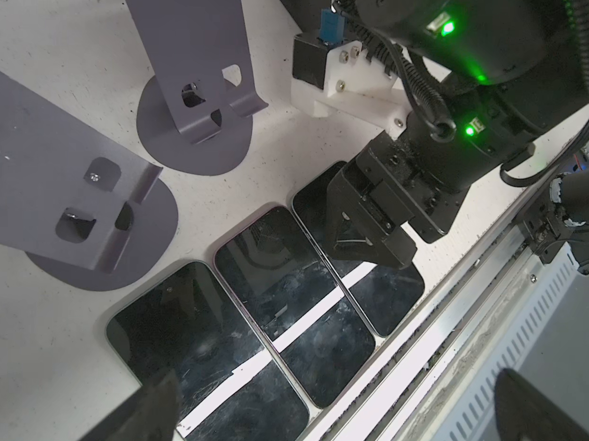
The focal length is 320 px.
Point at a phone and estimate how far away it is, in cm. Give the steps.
Position in the image: (272, 266)
Edge pixels: (244, 229), (353, 376)
Size in the image = sqrt((353 - 244)^2 + (376 - 229)^2) = 183 px
Physical size ≈ 14.7 cm
Depth = focal length * physical size / size in the image = 320 * 14.7 / 183 = 25.7 cm
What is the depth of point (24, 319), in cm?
19.1
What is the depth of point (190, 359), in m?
0.22
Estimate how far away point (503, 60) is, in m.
0.11
